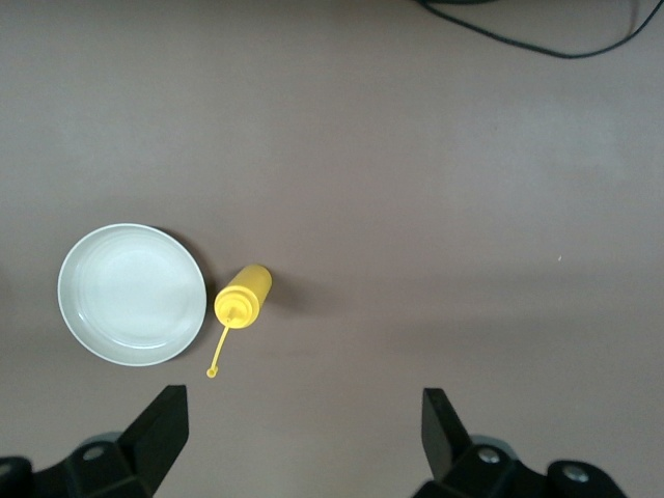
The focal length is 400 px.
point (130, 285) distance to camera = 558 millimetres
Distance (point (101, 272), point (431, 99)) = 510 millimetres
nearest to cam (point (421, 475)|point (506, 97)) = Point (506, 97)
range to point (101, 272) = 552 millimetres
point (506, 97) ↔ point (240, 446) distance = 635 millimetres
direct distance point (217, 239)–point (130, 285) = 139 millimetres
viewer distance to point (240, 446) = 607 millimetres
